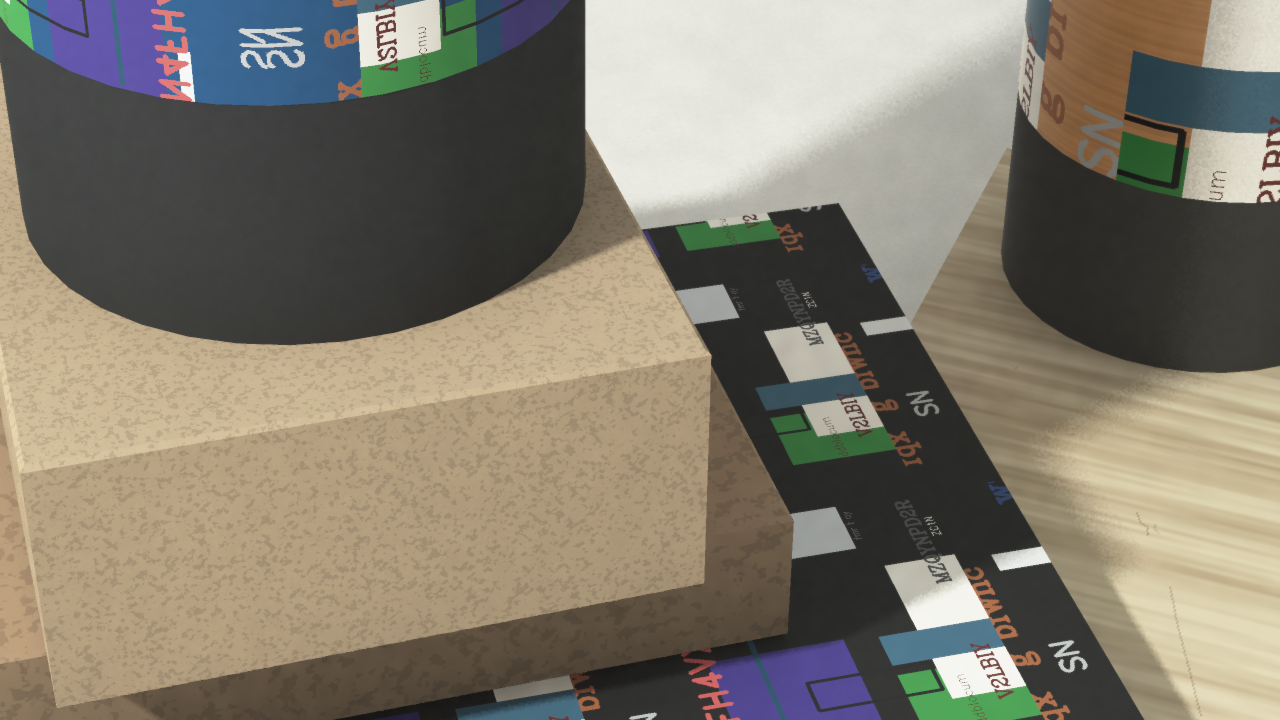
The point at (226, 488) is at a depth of 37.8cm.
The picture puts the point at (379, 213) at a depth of 38.0cm.
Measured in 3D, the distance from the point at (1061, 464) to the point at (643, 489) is 13.5cm.
